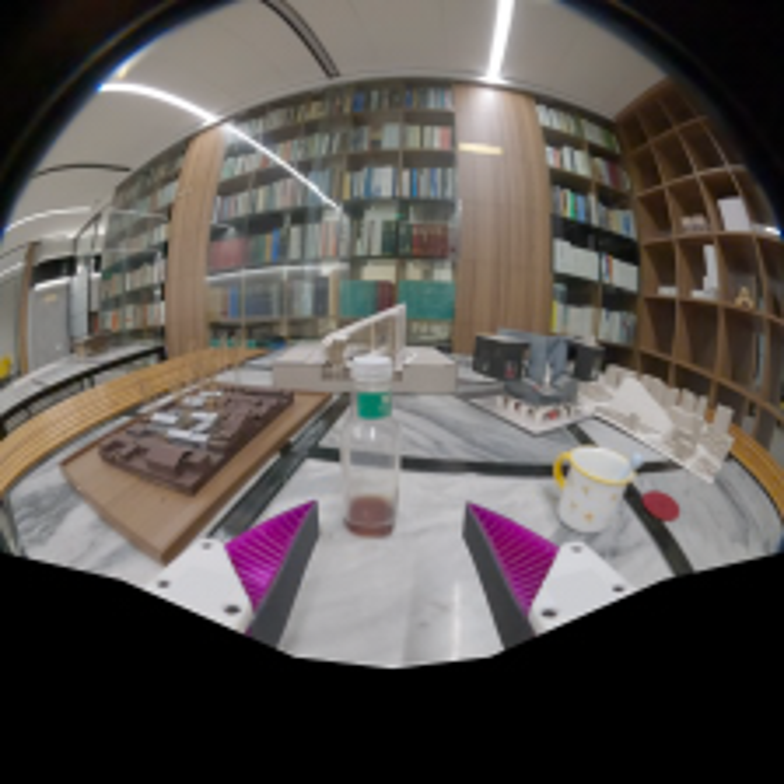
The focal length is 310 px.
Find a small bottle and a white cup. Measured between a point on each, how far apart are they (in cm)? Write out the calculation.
Small bottle: pixel (372, 435), depth ≈ 29.6 cm
White cup: pixel (593, 495), depth ≈ 29.7 cm
Gap in the image plane ≈ 27.7 cm
Depth gap = 29.7 - 29.6 = 0.1 cm
Total distance = √(gap in the image plane² + depth gap²) = √(27.7² + 0.1²) = 27.7 cm
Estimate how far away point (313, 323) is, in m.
2.416
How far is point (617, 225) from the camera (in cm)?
178.5
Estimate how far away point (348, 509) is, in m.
0.325
